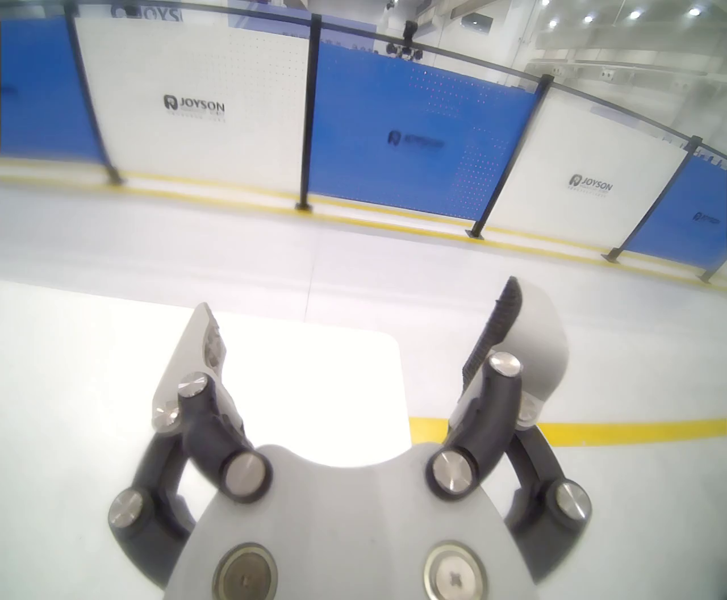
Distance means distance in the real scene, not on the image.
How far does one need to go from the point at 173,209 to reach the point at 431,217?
1.89 metres

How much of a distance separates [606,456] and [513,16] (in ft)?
7.73

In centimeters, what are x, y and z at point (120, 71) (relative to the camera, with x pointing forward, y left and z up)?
(158.5, 147.5, 137.6)

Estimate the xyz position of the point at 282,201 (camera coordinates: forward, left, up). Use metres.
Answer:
(2.097, 0.557, 0.670)

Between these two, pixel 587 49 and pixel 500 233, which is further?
pixel 500 233

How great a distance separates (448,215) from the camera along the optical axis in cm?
222.2

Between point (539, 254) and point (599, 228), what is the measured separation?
0.73 m

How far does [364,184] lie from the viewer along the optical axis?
6.728ft

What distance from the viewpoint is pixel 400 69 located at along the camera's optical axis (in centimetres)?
160.6

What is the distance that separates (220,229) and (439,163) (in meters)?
1.58

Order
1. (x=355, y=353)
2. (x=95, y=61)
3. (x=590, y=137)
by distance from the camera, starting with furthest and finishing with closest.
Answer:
(x=590, y=137)
(x=95, y=61)
(x=355, y=353)

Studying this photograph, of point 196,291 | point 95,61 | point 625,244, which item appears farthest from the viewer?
point 625,244

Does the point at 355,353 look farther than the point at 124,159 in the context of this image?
No

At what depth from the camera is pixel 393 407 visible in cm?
39.3

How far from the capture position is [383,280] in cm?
160.9

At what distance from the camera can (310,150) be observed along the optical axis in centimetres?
190.1

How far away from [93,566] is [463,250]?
214.3 centimetres

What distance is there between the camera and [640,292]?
2028 millimetres

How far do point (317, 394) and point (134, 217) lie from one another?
196.8cm

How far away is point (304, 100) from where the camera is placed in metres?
1.71

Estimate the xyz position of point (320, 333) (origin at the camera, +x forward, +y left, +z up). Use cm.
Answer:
(47.5, 6.1, -7.6)

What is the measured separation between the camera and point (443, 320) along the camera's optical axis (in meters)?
1.45
